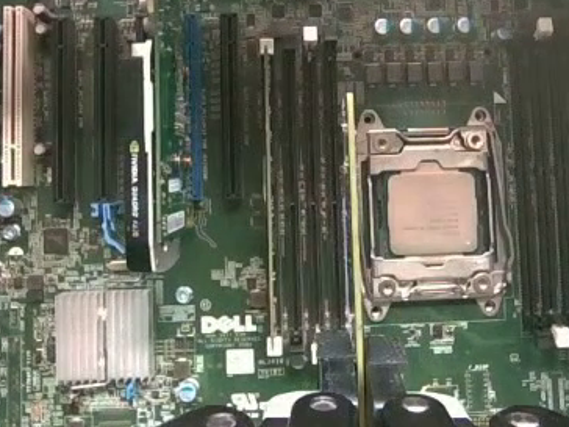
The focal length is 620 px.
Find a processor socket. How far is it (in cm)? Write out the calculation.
Pixel: (436, 246)
Endpoints: (428, 129), (440, 299)
Span in the image = sqrt((440 - 428)^2 + (299 - 129)^2) = 170 px
Real span ≈ 8.3 cm
Distance from the camera = focal length * real span / span in the image = 620 * 8.3 / 170 = 30.3 cm
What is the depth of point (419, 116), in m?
0.310
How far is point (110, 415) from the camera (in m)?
0.293
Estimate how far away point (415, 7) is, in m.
0.315
